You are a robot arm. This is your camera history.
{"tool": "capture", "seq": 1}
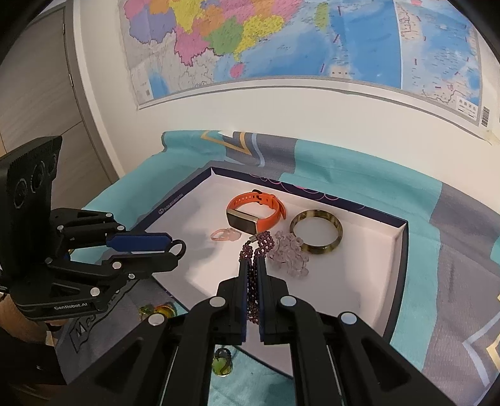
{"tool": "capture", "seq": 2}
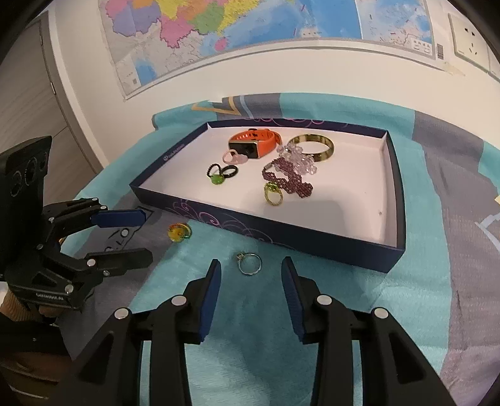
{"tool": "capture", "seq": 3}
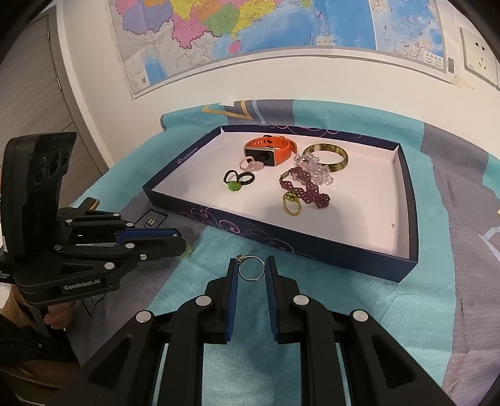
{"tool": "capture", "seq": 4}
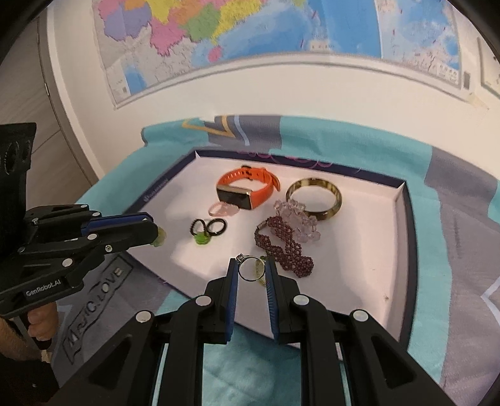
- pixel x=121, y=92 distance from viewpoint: 46.5 centimetres.
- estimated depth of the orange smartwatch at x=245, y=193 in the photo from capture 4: 19.7 centimetres.
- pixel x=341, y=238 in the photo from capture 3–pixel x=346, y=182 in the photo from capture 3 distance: 7.9 centimetres.
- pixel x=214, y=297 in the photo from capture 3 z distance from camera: 8.2 centimetres.
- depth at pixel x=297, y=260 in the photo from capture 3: 14.9 centimetres.
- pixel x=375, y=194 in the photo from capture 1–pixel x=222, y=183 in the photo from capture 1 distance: 24.4 centimetres.
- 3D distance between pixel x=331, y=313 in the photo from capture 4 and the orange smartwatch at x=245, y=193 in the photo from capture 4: 14.5 centimetres.
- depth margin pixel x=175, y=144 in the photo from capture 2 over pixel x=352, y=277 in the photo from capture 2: 16.7 centimetres.
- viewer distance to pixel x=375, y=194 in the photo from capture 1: 25.7 centimetres.
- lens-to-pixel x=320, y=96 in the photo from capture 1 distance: 25.4 centimetres.
